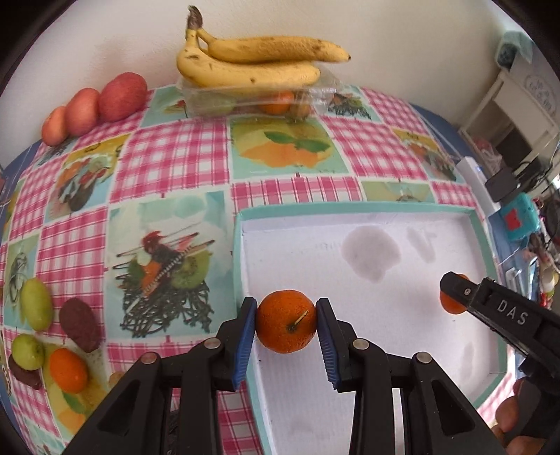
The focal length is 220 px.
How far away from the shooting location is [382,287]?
0.543 ft

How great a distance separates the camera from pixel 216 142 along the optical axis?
0.195 metres

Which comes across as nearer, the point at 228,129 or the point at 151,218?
the point at 151,218

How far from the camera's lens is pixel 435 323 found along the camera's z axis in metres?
0.159

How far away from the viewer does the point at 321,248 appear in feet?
0.556

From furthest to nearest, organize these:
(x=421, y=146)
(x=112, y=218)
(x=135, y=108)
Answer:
(x=421, y=146), (x=135, y=108), (x=112, y=218)

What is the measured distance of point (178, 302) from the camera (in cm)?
14.0

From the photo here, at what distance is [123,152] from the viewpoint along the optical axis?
176 millimetres

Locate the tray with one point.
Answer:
(476, 224)

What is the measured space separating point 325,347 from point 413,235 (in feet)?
0.536

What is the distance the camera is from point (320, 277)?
161 millimetres

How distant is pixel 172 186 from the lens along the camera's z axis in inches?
6.61

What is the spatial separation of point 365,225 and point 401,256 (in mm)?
46

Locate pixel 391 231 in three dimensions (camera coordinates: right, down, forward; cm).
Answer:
(10.4, -1.4, 18.8)

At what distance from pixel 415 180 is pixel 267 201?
186 mm

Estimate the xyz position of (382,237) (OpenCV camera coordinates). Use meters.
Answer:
(0.091, -0.008, 0.183)

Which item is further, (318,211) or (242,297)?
(318,211)

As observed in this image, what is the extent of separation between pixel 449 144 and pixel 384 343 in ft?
1.321
